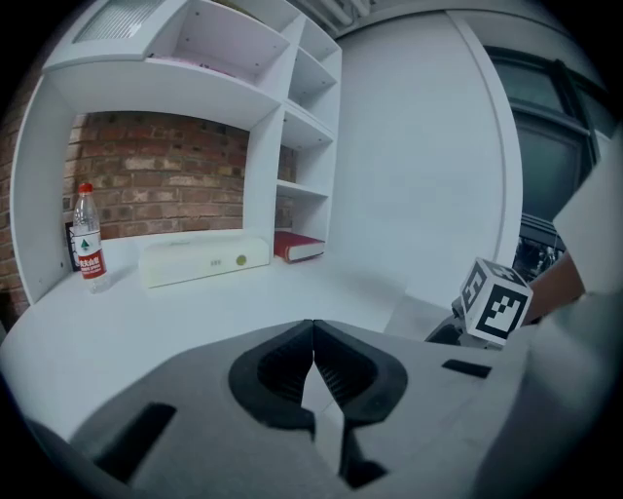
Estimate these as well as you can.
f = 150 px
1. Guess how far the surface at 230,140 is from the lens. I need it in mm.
Looks like 509 millimeters.
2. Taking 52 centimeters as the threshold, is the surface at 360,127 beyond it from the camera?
yes
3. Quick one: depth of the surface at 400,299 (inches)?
The depth is 11.7 inches.
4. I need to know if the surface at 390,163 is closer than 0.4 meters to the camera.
no
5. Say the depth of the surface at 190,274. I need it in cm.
The depth is 27.3 centimeters.
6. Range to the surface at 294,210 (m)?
0.744 meters from the camera.
